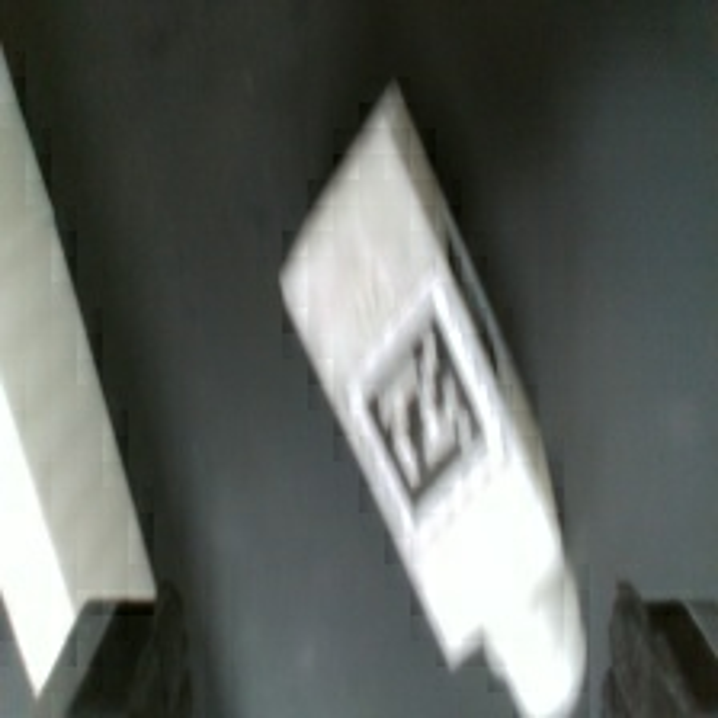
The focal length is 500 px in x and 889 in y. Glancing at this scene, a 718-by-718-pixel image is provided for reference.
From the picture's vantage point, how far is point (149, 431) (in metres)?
0.15

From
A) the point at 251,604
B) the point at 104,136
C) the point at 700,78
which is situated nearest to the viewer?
the point at 700,78

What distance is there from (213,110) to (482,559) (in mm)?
91

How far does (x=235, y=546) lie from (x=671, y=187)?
0.13m

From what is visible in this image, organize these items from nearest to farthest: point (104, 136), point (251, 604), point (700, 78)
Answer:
1. point (700, 78)
2. point (104, 136)
3. point (251, 604)

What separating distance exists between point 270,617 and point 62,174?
3.71 inches

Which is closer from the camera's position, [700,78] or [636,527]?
[700,78]

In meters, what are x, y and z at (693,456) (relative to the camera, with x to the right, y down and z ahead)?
(0.086, 0.015, 0.133)

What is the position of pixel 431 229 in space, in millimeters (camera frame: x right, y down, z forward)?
(14, -15, 105)

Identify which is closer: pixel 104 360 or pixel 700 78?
pixel 700 78

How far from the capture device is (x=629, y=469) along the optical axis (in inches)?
5.36

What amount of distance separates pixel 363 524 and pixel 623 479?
7.2 centimetres

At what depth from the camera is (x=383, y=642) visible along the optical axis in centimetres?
15.8

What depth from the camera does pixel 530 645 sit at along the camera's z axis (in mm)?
120

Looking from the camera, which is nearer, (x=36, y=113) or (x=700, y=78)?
(x=700, y=78)

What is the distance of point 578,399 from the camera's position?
134 mm

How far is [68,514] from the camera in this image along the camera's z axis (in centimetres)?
13.5

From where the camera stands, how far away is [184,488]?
15.4 cm

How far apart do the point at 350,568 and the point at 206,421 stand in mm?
50

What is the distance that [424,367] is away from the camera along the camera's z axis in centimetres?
10.8

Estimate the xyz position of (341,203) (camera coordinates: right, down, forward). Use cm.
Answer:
(-0.5, -1.8, 10.6)

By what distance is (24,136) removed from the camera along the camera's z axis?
13.5 centimetres
